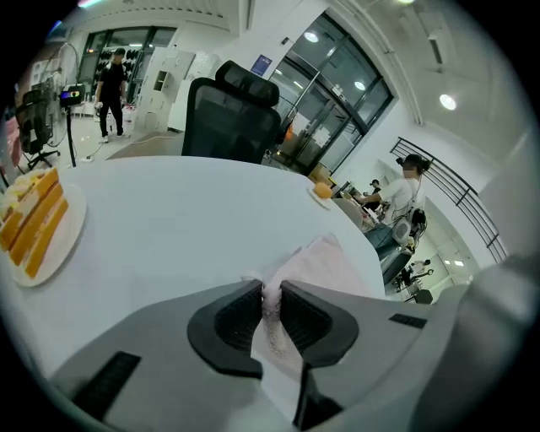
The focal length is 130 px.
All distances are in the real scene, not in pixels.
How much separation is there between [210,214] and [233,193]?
0.09m

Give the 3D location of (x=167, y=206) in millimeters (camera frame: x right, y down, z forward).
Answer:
(-159, -19, 165)

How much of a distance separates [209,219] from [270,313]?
16.1 cm

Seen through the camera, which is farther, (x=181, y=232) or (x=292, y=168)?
(x=292, y=168)

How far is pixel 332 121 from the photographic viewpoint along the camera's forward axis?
3.23 m

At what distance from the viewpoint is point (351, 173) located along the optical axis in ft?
13.99

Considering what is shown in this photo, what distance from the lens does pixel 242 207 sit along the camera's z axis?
258 mm

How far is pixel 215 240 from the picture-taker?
176 millimetres

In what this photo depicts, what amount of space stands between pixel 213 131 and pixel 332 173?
5082 mm

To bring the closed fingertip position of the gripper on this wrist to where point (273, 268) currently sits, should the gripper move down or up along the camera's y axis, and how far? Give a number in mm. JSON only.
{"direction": "down", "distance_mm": 28}

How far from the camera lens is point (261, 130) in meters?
0.67

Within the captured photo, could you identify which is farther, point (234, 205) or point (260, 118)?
point (260, 118)

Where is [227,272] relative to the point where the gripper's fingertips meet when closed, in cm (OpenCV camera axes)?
(-6.4, 1.7, 4.5)

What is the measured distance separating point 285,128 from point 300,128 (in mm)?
684

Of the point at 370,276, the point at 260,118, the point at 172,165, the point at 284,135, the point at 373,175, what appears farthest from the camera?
the point at 373,175

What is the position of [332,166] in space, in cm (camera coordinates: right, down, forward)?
(246.4, -204.8, 448.5)

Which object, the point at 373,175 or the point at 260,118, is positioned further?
the point at 373,175

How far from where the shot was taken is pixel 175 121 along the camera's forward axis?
199.6cm

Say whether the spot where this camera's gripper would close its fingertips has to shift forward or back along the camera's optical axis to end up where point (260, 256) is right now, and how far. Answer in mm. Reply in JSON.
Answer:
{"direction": "forward", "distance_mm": 90}

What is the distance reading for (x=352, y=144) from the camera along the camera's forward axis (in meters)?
3.90

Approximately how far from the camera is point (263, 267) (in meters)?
0.19

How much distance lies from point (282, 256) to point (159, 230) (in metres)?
0.20

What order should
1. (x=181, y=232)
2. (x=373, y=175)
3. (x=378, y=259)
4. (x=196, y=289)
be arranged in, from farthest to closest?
(x=373, y=175)
(x=378, y=259)
(x=181, y=232)
(x=196, y=289)

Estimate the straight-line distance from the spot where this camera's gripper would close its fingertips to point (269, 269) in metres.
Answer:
0.09

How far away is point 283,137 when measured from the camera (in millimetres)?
2971

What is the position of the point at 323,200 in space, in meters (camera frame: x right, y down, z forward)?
(0.268, -0.092, 0.605)

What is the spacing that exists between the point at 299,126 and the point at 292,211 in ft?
13.35
